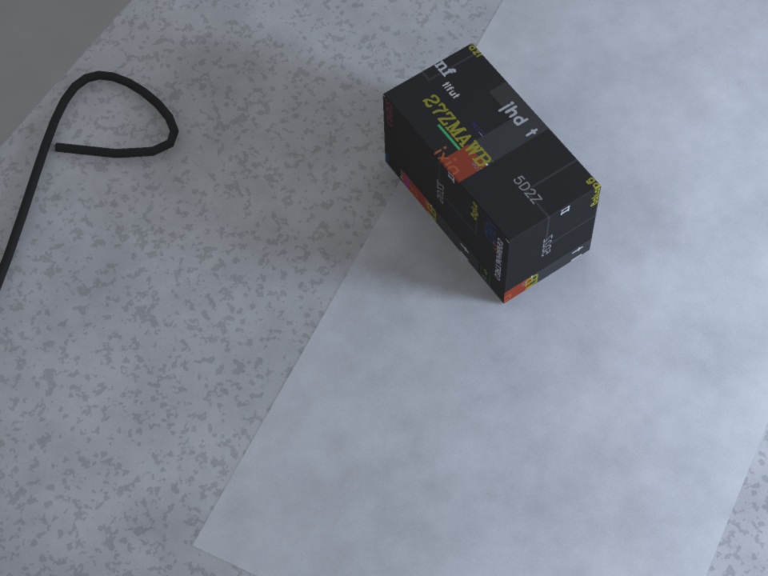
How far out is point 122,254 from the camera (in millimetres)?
985

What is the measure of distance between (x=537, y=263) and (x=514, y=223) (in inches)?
2.00

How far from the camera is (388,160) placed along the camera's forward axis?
3.303ft

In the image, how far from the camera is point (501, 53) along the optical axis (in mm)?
1054

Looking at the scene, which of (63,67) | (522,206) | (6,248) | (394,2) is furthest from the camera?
(63,67)

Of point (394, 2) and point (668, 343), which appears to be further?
point (394, 2)

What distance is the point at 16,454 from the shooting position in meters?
0.921

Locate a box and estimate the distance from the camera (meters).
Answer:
(490, 172), 0.920 meters

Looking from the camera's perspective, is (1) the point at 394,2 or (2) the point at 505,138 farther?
(1) the point at 394,2

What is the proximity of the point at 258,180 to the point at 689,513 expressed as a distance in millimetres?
340

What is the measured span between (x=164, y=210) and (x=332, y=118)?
0.126m

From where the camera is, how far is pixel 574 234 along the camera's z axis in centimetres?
94.6

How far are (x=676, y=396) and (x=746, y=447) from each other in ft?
0.162

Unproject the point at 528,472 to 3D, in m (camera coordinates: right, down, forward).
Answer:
(0.083, 0.106, 0.909)

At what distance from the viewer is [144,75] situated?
3.450 feet

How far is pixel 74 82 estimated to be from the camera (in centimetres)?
104.4

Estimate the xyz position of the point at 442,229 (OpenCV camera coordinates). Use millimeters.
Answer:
(36, -37, 987)

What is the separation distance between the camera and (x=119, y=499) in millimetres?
906
